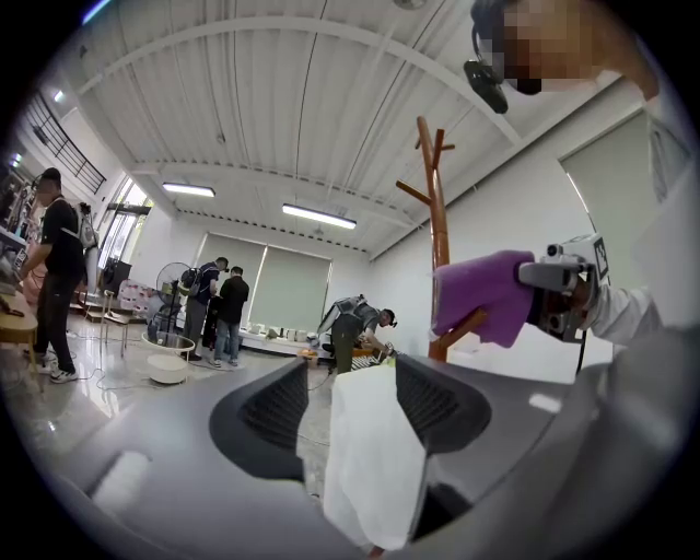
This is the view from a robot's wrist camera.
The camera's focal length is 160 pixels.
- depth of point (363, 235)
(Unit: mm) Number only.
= 3589
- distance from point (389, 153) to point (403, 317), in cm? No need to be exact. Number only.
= 237
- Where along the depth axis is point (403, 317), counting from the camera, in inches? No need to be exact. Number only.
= 104
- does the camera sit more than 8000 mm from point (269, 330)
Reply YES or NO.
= NO
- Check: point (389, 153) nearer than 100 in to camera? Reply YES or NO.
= YES
